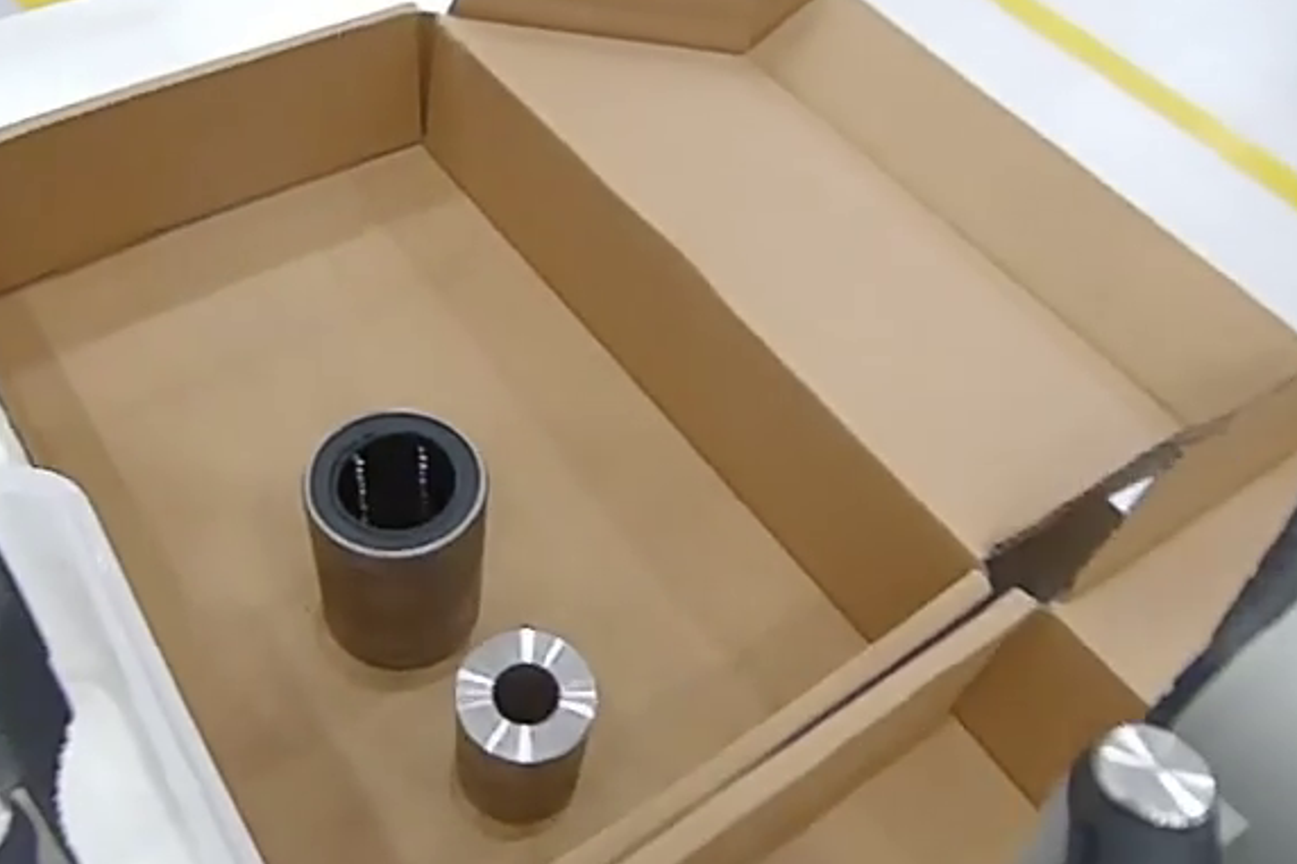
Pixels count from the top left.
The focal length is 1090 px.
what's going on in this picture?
two hollow metal cylinders, one larger with a dark rim and one smaller and shiny, are standing upright in an open cardboard box.

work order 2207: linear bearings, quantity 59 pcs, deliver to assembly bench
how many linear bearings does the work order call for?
59 pcs

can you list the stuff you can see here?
an open cardboard box, two hollow metal cylinders, a dark knob-like part with a shiny top, some white material at the left, and a yellow line on a white surface.

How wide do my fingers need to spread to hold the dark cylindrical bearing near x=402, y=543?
Around 4.6cm, I'd say.

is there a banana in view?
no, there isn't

